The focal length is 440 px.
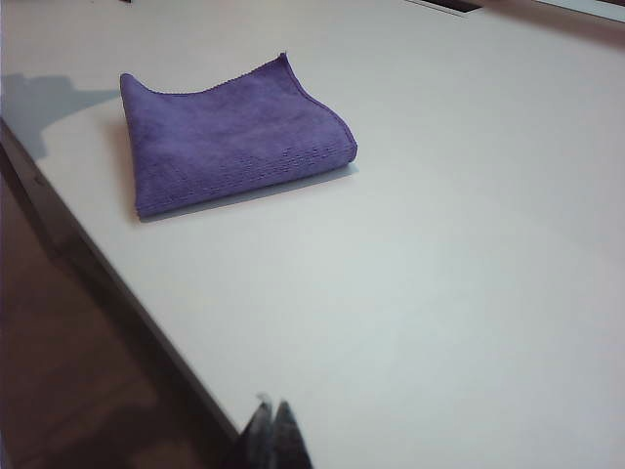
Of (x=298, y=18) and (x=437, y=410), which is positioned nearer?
(x=437, y=410)

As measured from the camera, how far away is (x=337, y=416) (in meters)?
0.188

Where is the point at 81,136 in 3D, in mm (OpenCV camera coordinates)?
(-185, -76, 350)

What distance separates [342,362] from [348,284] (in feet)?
0.159

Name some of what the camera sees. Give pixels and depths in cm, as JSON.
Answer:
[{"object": "worktop", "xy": [438, 245], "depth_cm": 26.7}, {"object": "whole cloth", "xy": [234, 133], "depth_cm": 33.1}]

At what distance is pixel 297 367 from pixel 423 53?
41.3 centimetres

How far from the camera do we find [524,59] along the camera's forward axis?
1.600 feet

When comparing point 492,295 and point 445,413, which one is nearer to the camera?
point 445,413

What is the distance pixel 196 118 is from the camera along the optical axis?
351mm

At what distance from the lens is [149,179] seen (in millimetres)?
281

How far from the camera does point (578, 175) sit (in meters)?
0.324

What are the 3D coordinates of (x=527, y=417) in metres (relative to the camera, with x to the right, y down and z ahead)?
(0.090, 0.079, 0.191)

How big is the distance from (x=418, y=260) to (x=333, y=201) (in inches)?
2.83

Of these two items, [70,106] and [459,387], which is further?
[70,106]

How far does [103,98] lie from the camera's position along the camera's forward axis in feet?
1.303

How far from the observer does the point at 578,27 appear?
0.575m

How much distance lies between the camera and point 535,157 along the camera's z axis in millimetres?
341

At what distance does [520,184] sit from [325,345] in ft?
0.637
